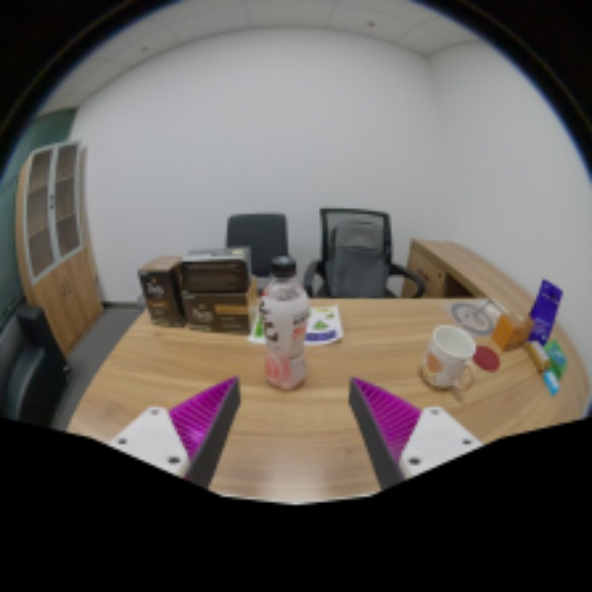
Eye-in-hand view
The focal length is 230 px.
Which is nearer to us in this shot, the surface at (403, 387) or the surface at (167, 257)? Reply in plain English. Measured from the camera, the closer of the surface at (403, 387) and the surface at (167, 257) is the surface at (403, 387).
Compared with the surface at (146, 239), is the surface at (329, 101) closer to the camera? Yep
Let me know the depth of the surface at (416, 125). A rough figure will do. Reply in plain English. The surface at (416, 125) is at a depth of 1.2m.
